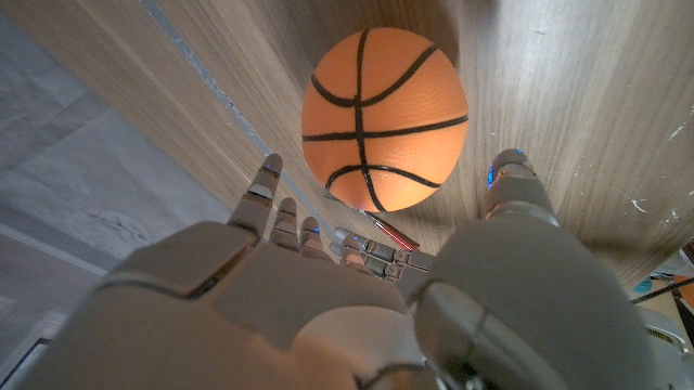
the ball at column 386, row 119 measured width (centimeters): 9.8
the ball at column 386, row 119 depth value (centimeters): 12.2
